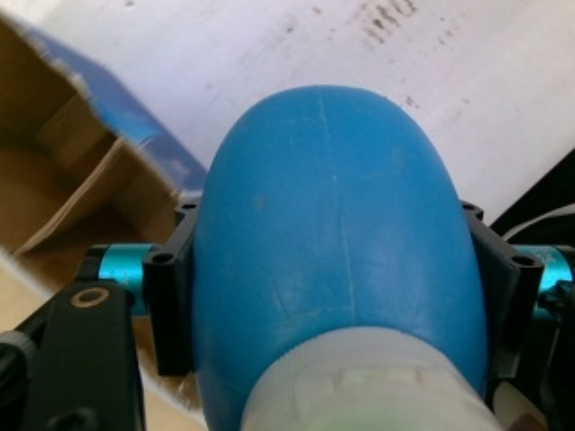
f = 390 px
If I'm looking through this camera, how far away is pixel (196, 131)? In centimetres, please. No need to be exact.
38 centimetres
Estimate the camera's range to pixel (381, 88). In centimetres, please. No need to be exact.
39 centimetres
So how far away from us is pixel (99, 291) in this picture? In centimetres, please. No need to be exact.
7 centimetres
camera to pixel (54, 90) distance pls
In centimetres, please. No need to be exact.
34 centimetres
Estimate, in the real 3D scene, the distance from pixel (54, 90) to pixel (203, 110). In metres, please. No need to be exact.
0.13 metres
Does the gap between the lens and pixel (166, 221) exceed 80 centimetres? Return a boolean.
False
